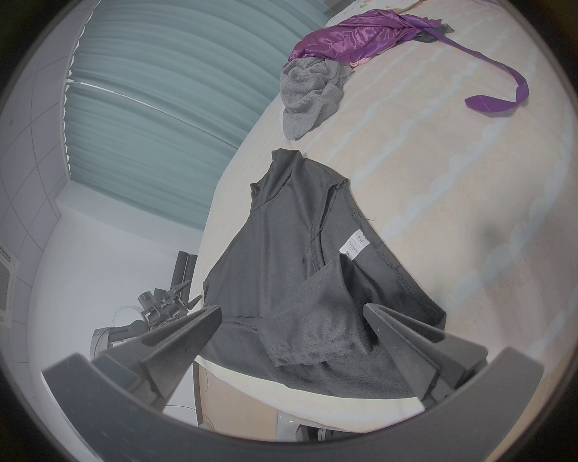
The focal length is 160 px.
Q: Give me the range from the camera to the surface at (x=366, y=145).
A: Approx. 6.9 in
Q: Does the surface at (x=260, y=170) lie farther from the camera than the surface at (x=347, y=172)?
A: Yes
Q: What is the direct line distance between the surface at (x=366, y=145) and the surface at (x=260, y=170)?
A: Approx. 14.0 in
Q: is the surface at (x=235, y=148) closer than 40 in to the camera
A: No
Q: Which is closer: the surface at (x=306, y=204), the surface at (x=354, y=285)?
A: The surface at (x=354, y=285)
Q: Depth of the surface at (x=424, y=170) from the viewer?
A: Approx. 4.4 in
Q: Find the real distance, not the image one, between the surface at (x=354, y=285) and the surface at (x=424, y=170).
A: Approx. 5.0 in
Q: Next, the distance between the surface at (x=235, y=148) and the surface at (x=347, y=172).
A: Approx. 65.7 in
